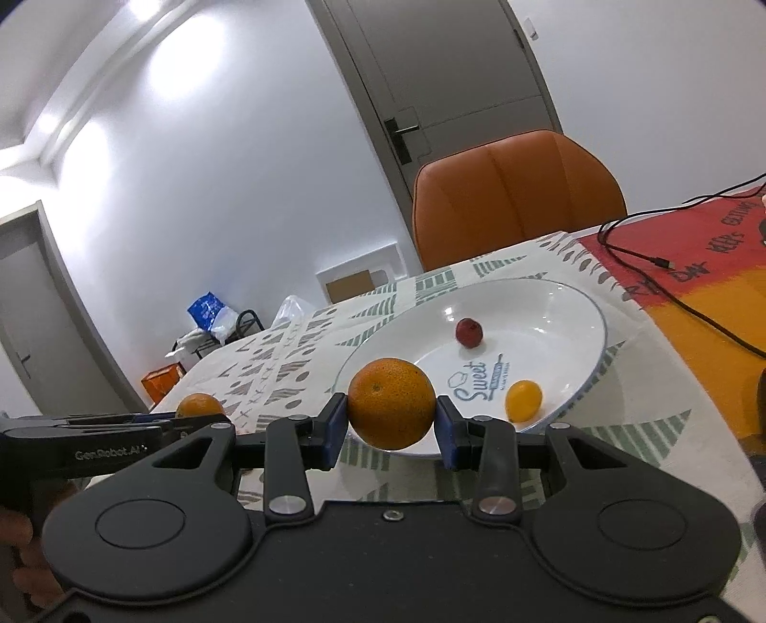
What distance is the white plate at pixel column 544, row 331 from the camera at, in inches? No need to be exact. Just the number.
11

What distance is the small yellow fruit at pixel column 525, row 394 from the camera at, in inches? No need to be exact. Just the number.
8

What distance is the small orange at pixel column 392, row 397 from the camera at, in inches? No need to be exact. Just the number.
5

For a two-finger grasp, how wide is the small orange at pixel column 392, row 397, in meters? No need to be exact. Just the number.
0.03

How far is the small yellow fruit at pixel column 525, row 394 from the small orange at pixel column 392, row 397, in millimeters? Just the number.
114

